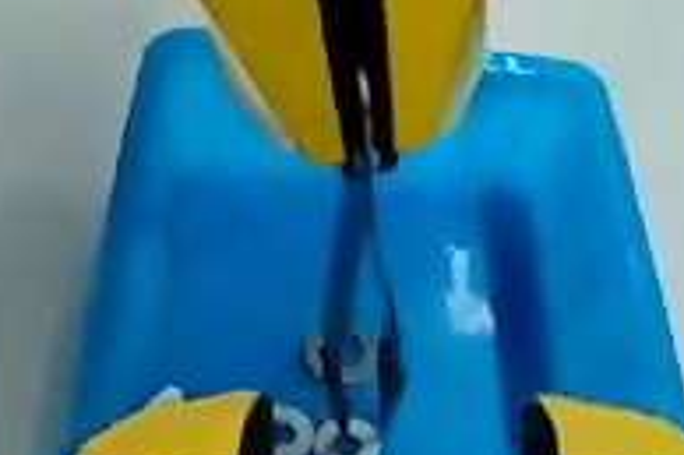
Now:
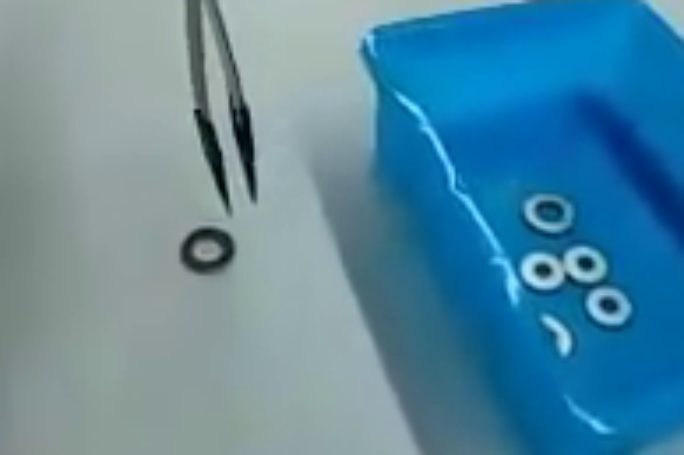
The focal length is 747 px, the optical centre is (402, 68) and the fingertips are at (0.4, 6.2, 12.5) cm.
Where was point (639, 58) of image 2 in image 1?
[571, 164]
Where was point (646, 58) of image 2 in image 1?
[578, 167]
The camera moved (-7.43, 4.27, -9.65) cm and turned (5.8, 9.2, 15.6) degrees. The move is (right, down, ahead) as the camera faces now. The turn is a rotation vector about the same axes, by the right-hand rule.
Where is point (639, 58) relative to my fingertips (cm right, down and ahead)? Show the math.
In image 1: (571, 164)
Lens distortion: small
With the camera's turn undone = (571, 164) rotated by (-5.8, -9.2, -15.6) degrees = (481, 205)
Disparity in x = 481 − 639 = -158 px
Pixels from centre = 481 − 402 = 79 px
Depth = (focal length × move right − pixels from centre × move ahead) / disparity = (747 × (-7.43) − 79 × (-9.65)) / (-158) = (-5550.21 − (-762.35)) / (-158) = -4787.86 / (-158) = 30.3 cm
Right of the camera ≈ 10.0 cm
Down from the camera ≈ -0.4 cm
Offset = (right, down, depth) − fingertips = (10.0, -0.4, 30.3) − (0.4, 6.2, 12.5) = (9.6, -6.6, 17.8) cm
Between the fingers? no
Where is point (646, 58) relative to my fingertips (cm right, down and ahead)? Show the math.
In image 1: (578, 167)
Lens distortion: small
With the camera's turn undone = (578, 167) rotated by (-5.8, -9.2, -15.6) degrees = (488, 206)
Disparity in x = 488 − 646 = -158 px
Pixels from centre = 488 − 402 = 86 px
Depth = (focal length × move right − pixels from centre × move ahead) / disparity = (747 × (-7.43) − 86 × (-9.65)) / (-158) = (-5550.21 − (-829.9)) / (-158) = -4720.31 / (-158) = 29.9 cm
Right of the camera ≈ 10.1 cm
Down from the camera ≈ -0.4 cm
Offset = (right, down, depth) − fingertips = (10.1, -0.4, 29.9) − (0.4, 6.2, 12.5) = (9.7, -6.6, 17.4) cm
Between the fingers? no
